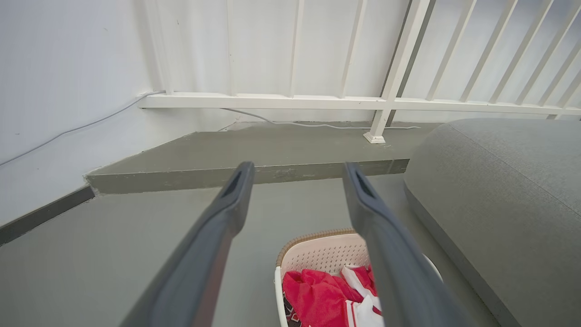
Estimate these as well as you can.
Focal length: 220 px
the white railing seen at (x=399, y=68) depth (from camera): 78.8 cm
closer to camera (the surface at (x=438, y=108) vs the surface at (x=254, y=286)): the surface at (x=254, y=286)
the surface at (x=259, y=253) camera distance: 56.1 cm
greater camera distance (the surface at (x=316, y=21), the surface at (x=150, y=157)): the surface at (x=316, y=21)
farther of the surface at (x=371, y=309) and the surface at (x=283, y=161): the surface at (x=283, y=161)
